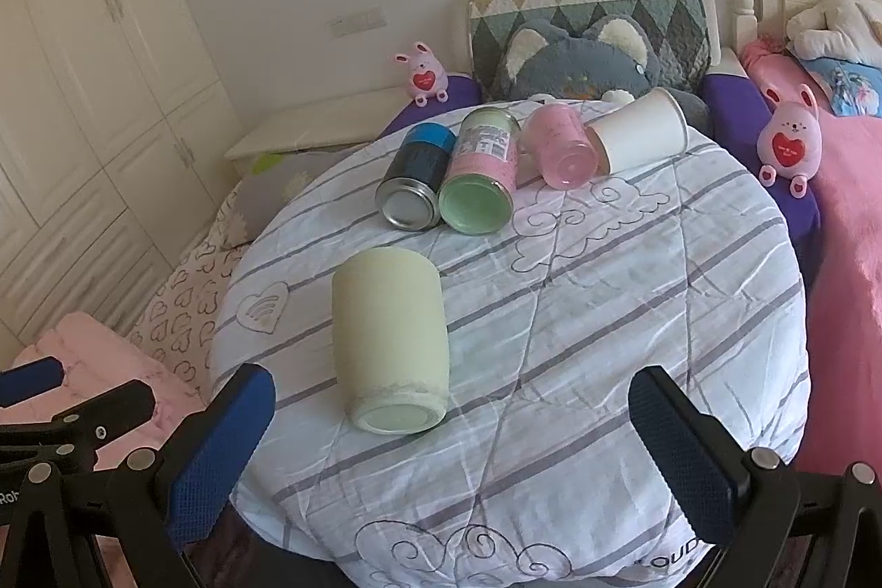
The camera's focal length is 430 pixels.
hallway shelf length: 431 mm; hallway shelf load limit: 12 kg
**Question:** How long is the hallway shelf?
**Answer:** The hallway shelf is 431 mm long.

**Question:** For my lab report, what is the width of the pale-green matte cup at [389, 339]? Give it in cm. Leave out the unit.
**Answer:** 7.1

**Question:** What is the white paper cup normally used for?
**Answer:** It is normally used for holding a drink.

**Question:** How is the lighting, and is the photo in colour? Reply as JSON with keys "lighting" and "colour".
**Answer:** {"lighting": "soft indoor light", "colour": true}

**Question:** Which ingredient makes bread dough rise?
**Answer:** Yeast

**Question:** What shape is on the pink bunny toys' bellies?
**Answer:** A red heart

